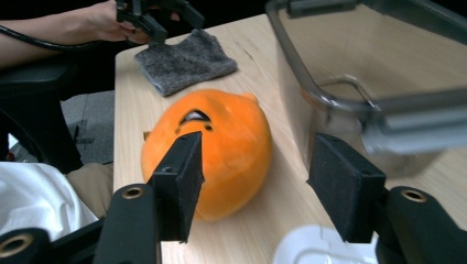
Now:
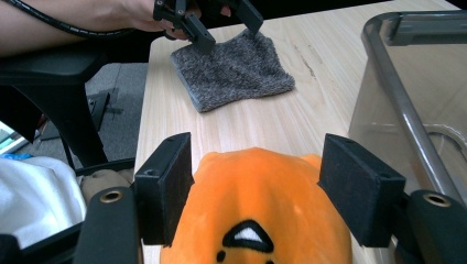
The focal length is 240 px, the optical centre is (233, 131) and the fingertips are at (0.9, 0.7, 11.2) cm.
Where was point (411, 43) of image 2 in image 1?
[302, 15]
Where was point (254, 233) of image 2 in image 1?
[198, 114]
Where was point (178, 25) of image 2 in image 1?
[137, 24]
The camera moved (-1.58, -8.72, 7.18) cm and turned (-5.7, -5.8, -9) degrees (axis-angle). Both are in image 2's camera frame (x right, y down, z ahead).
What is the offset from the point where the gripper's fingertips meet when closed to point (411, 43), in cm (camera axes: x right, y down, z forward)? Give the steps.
In image 1: (302, 15)
Lens distortion: small
Corrected for the turn = (302, 15) rotated by (5.7, 5.8, 9) degrees = (355, -6)
Disparity in x = 355 - 411 = -56 px
Pixels from centre = 355 - 233 = 122 px
Depth = (focal length * move right - pixels from centre * move ahead) / disparity = (240 * (-1.58) - 122 * 7.18) / (-56) = (-379.2 - 875.96) / (-56) = -1255.16 / (-56) = 22.4 cm
Right of the camera ~ 16.7 cm
Down from the camera ~ -8.4 cm
Offset = (right, down, depth) - fingertips = (16.7, -8.4, 22.4) - (0.9, 0.7, 11.2) = (15.8, -9.1, 11.2) cm
Between the fingers? no
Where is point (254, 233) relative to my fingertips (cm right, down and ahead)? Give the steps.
In image 1: (198, 114)
Lens distortion: small
Corrected for the turn = (198, 114) rotated by (5.7, 5.8, 9) degrees = (227, 87)
Disparity in y = 87 - 233 = -146 px
Pixels from centre = 87 - 131 = -44 px
Depth = (focal length * move down - pixels from centre * move ahead) / disparity = (240 * (-8.72) - (-44) * 7.18) / (-146) = (-2092.8 - (-315.92)) / (-146) = -1776.88 / (-146) = 12.2 cm
Right of the camera = (x - centre x) * depth / focal length = (254 - 233) * 12.2 / 240 = 1.1 cm
Down from the camera = (y - centre y) * depth / focal length = (233 - 131) * 12.2 / 240 = 5.2 cm
Offset = (right, down, depth) - fingertips = (1.1, 5.2, 12.2) - (0.9, 0.7, 11.2) = (0.2, 4.5, 1.0) cm
Between the fingers? no
